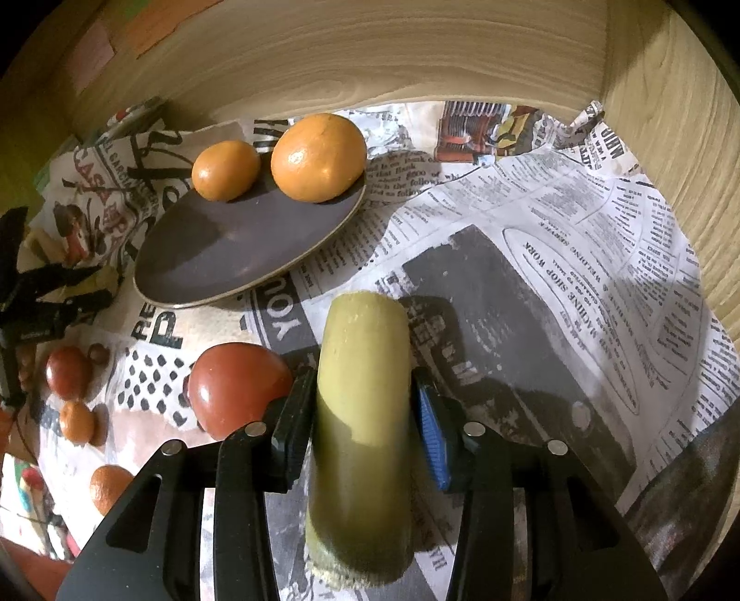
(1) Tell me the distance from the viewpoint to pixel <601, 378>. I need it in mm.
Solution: 101 mm.
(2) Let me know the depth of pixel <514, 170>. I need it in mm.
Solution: 195 mm.
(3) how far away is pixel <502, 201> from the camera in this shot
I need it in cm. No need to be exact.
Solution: 17 cm.
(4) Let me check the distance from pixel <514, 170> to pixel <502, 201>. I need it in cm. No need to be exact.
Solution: 5 cm.
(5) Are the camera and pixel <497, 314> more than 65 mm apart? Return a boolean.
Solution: True
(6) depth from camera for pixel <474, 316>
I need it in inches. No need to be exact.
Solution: 5 in.
